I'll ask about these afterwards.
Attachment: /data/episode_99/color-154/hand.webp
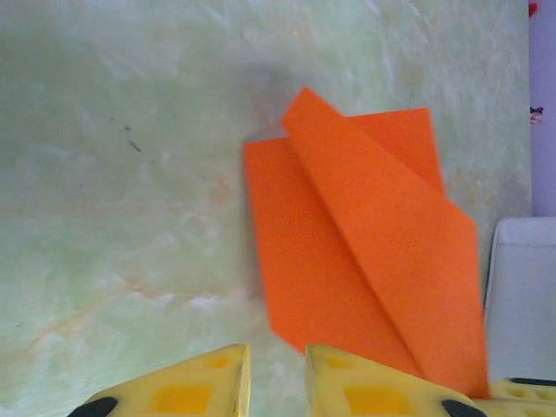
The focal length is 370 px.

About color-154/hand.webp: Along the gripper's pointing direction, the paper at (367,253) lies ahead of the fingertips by seven centimetres.
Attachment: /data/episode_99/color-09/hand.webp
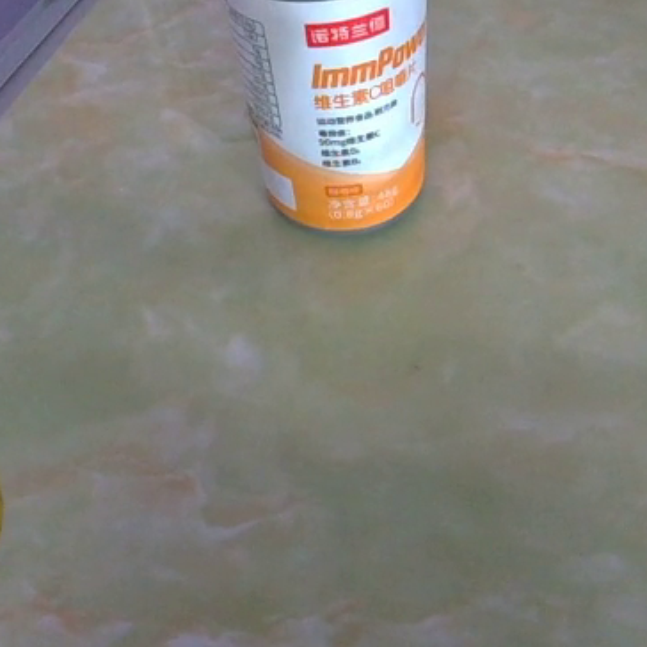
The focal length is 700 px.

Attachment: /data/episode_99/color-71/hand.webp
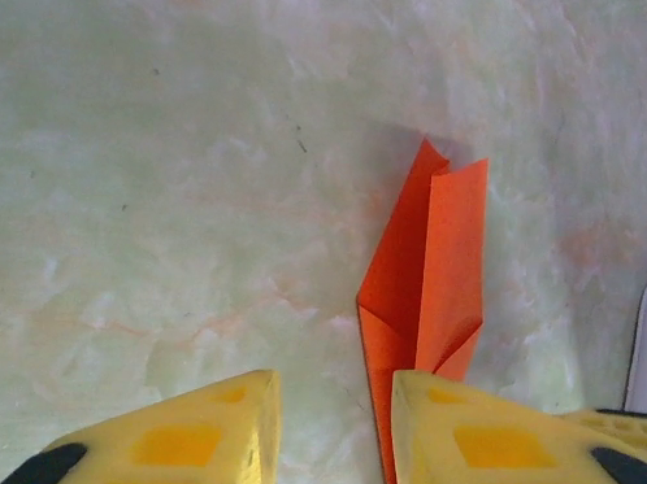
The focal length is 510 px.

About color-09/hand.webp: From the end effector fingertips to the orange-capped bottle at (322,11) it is ten centimetres.
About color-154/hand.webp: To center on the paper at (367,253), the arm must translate right.
